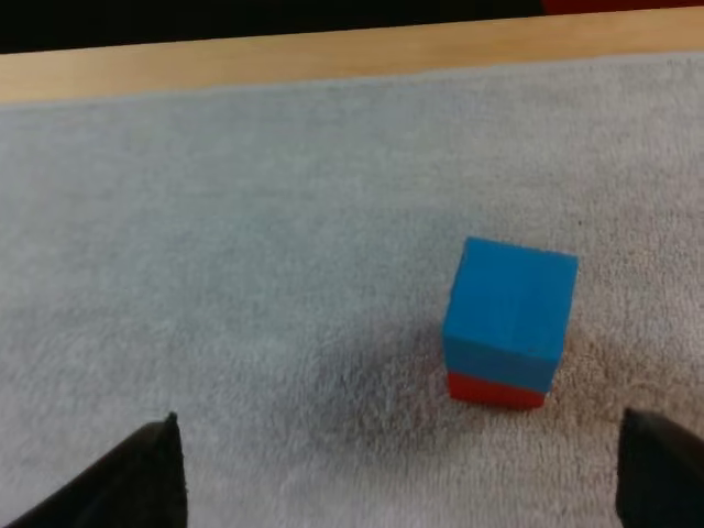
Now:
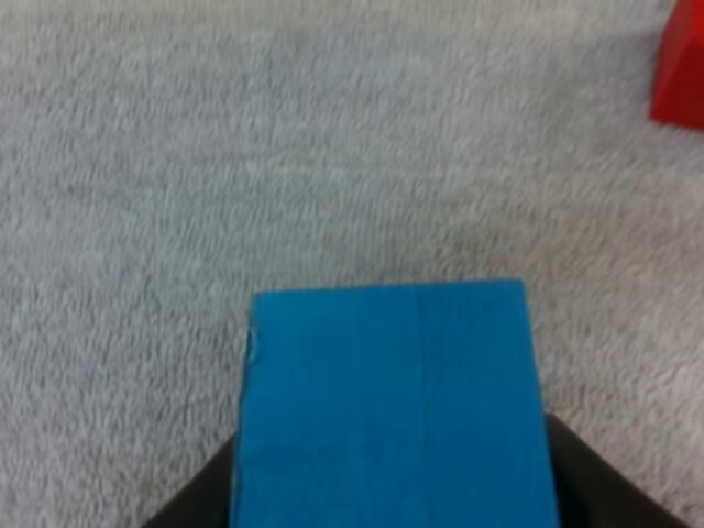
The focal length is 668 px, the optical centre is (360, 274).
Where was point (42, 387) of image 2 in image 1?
out of view
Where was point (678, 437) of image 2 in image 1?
out of view
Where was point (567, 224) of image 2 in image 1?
[369, 477]
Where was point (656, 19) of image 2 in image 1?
[443, 306]
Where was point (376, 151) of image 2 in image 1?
[242, 419]
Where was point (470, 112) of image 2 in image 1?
[309, 386]
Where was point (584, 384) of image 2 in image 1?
out of view
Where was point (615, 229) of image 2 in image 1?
[401, 480]
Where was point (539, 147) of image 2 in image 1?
[354, 414]
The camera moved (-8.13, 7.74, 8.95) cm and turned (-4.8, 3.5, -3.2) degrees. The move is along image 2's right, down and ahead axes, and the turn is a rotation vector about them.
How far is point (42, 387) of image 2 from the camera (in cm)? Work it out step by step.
Match in image 1: out of view, so can't triangulate
Estimated depth ≈ 19.9 cm
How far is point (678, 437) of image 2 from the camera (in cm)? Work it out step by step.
Match in image 1: out of view, so can't triangulate
Estimated depth ≈ 18.0 cm
